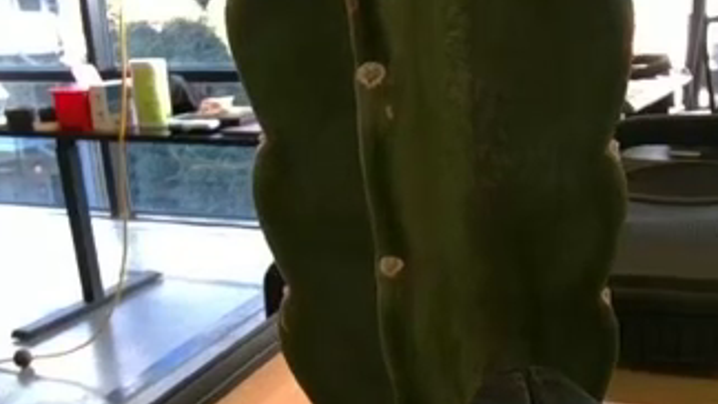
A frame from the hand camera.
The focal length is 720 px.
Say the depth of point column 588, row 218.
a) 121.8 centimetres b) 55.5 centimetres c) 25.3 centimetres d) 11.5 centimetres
d
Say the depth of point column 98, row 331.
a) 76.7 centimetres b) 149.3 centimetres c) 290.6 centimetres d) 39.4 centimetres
c
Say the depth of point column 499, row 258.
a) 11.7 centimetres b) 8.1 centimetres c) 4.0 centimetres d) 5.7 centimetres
a
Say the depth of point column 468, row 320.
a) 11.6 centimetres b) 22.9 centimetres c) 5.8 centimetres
a
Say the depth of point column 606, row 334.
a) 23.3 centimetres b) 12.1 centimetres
b
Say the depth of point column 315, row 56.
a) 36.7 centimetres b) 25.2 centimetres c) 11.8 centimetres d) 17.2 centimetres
c
